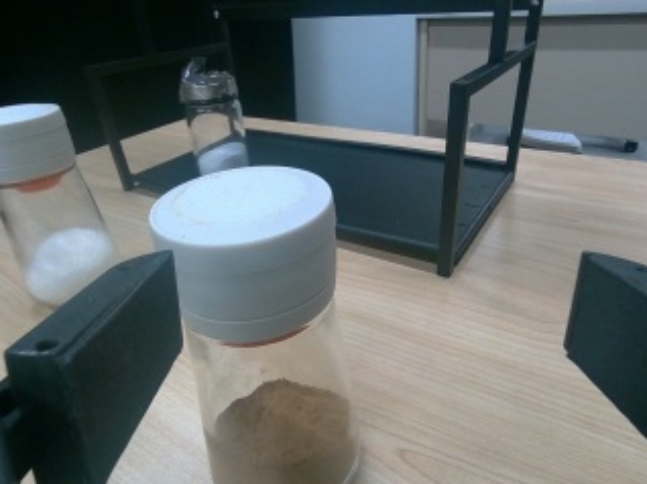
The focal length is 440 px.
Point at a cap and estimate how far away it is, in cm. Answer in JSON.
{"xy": [243, 222], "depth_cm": 12.3}
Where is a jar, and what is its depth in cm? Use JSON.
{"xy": [17, 141], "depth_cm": 27.3}
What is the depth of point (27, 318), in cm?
36.0
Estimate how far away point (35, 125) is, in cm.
27.7
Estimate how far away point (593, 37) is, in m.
1.433
